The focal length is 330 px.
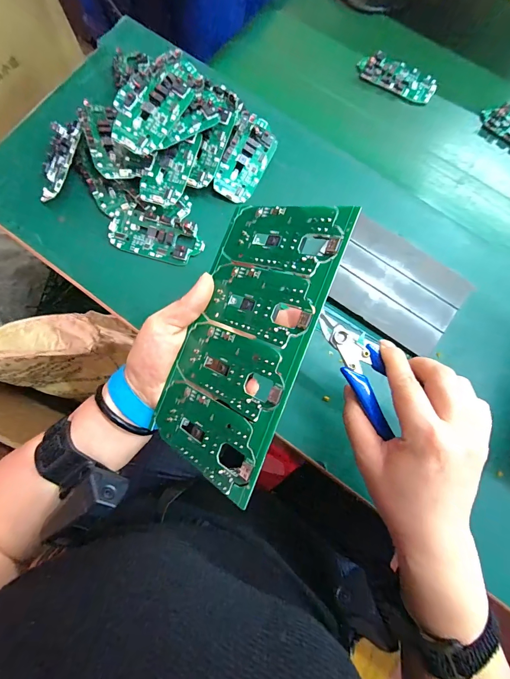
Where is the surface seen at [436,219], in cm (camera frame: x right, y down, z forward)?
(20.5, -13.6, 37.4)

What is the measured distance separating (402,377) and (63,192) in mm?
391

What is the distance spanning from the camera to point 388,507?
21.9 centimetres

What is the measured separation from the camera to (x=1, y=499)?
0.263 m

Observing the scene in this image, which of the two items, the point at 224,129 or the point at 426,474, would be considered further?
the point at 224,129

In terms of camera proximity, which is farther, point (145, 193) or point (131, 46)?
point (131, 46)

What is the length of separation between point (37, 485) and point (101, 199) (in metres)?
0.286

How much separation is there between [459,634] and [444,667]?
0.026 meters

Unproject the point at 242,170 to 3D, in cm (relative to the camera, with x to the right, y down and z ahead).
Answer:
(-1.4, -18.6, 36.4)

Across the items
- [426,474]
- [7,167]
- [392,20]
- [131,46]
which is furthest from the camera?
[392,20]

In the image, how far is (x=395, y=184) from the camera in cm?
38.8

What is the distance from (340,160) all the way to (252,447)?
35.1 centimetres

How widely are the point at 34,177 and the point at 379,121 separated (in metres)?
0.405

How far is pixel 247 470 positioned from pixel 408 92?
0.473 m

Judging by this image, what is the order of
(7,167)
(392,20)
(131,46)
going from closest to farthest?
(7,167) → (131,46) → (392,20)

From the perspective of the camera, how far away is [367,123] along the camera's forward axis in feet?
1.304

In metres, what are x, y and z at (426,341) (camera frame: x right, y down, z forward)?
(0.171, 0.002, 0.329)

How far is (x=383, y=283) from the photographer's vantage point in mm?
339

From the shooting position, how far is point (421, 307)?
33.5 cm

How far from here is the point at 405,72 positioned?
0.407 metres

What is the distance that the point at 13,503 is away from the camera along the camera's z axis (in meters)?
0.264

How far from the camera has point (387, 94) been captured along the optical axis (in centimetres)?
41.0
